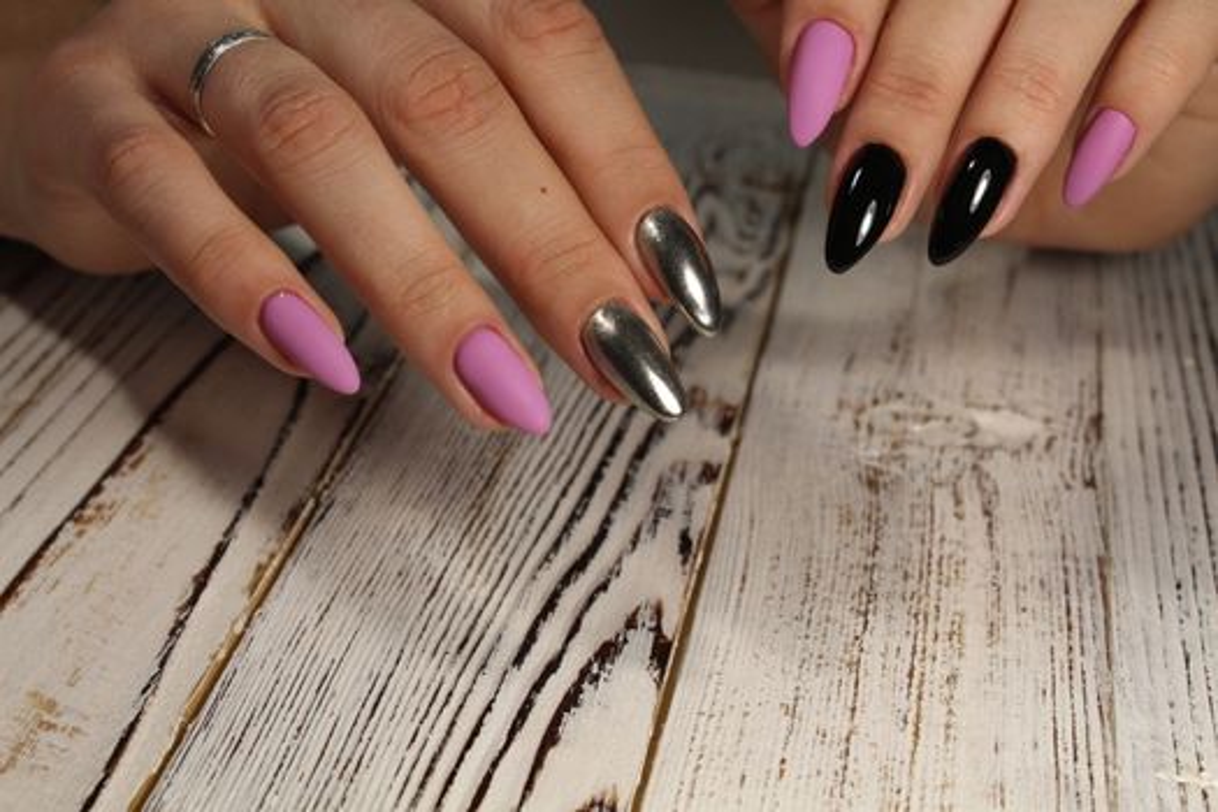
Estimate the distance from the camera to the silver ring. Use metres. Just the number.
0.357
